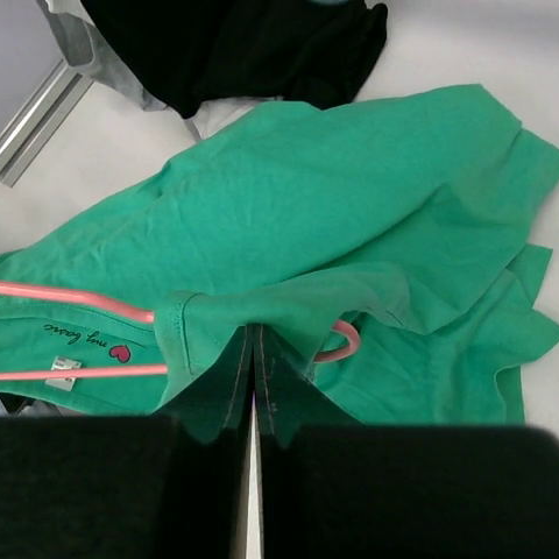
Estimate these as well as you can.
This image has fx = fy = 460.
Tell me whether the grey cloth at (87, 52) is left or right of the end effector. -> left
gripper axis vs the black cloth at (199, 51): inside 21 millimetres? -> no
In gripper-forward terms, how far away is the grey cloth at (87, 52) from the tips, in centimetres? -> 39.6 centimetres
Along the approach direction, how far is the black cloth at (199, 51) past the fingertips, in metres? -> 0.283 metres
